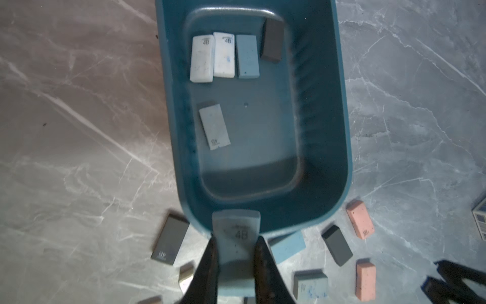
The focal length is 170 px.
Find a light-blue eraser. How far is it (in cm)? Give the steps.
Position in the image: (247, 52)
Edges: (237, 57), (258, 55)
Apparent size = √((258 - 237)² + (57 - 55)²) = 21 px
True size ≈ 2.6 cm
Distance from the camera = focal length × true size / apparent size = 170 × 2.6 / 21 = 21.0 cm
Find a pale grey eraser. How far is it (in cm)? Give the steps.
Position in the image: (211, 114)
Edges: (204, 130), (225, 124)
Apparent size = √((225 - 204)² + (130 - 124)²) = 22 px
True size ≈ 2.4 cm
Distance from the camera = focal length × true size / apparent size = 170 × 2.4 / 22 = 18.5 cm
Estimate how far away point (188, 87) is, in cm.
19.3
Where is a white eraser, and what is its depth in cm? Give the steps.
Position in the image: (203, 42)
Edges: (191, 57), (214, 59)
Apparent size = √((214 - 191)² + (59 - 57)²) = 23 px
True size ≈ 2.6 cm
Distance from the camera = focal length × true size / apparent size = 170 × 2.6 / 23 = 19.2 cm
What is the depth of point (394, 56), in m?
0.266
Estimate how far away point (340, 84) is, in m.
0.165
